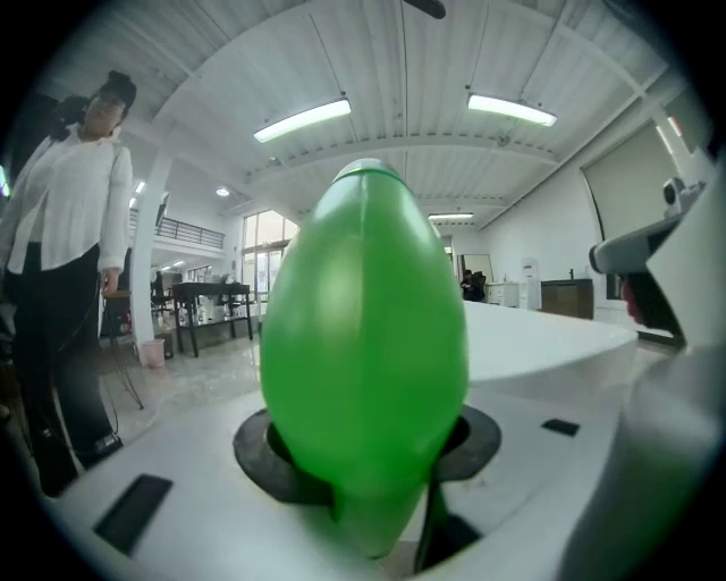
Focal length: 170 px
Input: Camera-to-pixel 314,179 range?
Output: Somewhere near 9.8 ft.
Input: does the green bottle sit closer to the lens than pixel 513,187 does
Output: yes
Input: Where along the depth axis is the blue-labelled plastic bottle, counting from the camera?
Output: No blue-labelled plastic bottle in view, so I can't say.
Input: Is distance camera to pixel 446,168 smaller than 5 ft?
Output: no
